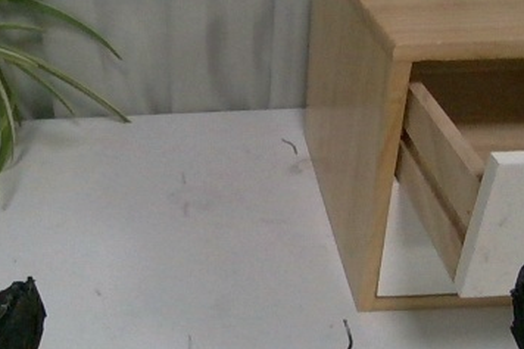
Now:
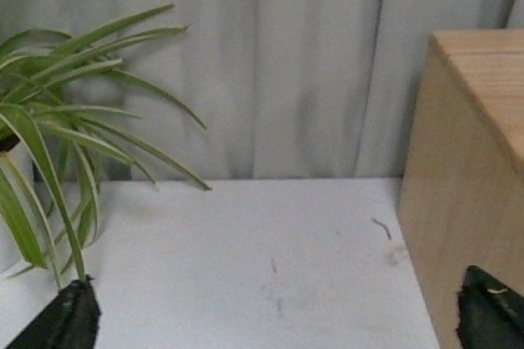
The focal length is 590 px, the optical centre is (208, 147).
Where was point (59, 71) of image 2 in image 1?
out of view
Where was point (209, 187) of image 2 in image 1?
[129, 120]
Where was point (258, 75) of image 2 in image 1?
[167, 4]
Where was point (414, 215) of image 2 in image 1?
[314, 124]
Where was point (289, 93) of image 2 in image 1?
[198, 22]
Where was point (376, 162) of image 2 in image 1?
[287, 91]
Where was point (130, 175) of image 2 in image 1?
[52, 113]
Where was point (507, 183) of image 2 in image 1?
[361, 38]
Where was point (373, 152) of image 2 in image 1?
[283, 81]
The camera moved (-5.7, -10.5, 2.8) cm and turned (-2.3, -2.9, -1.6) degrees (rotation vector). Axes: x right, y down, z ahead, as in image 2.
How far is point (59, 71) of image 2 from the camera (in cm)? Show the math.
Same point in image 1: out of view, so can't triangulate
Estimated depth ≈ 54.8 cm
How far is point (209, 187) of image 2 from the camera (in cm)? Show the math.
Same point in image 1: (129, 120)
Lens distortion: small
Corrected for the turn = (129, 120) rotated by (2.3, 2.9, 1.6) degrees = (160, 95)
Shift in y = 95 − 187 = -92 px
Pixels from centre = 95 − 147 = -52 px
Depth = (focal length × move down − pixels from centre × move ahead) / shift = (590 × (-10.5) − (-52) × 2.8) / (-92) = (-6195 − (-145.6)) / (-92) = -6049.4 / (-92) = 65.8 cm
